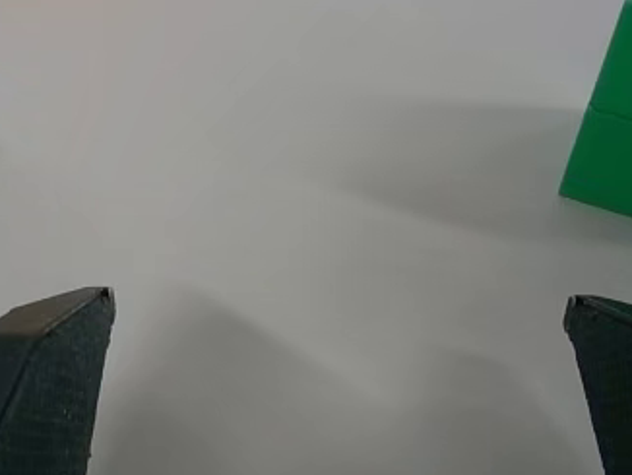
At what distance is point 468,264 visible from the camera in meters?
0.131

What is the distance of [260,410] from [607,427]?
0.151ft

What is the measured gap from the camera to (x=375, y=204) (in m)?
0.142

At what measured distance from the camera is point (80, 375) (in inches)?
3.29

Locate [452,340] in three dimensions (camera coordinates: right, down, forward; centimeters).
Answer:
(2.1, 1.6, 11.8)

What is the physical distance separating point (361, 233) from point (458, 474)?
4.9cm

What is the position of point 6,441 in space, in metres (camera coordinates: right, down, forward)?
(-0.027, 0.018, 0.064)

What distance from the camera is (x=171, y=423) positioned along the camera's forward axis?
0.105 metres

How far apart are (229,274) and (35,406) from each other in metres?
0.059

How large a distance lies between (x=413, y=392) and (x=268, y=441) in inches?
0.88

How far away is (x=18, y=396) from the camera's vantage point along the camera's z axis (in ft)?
0.218

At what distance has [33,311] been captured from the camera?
0.085 meters

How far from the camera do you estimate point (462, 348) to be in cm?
11.7

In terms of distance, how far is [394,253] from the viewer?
13.2 centimetres

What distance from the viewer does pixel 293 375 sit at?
11.3cm

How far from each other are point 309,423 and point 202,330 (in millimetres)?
23

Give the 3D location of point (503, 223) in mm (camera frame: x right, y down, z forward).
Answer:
(34, -2, 139)
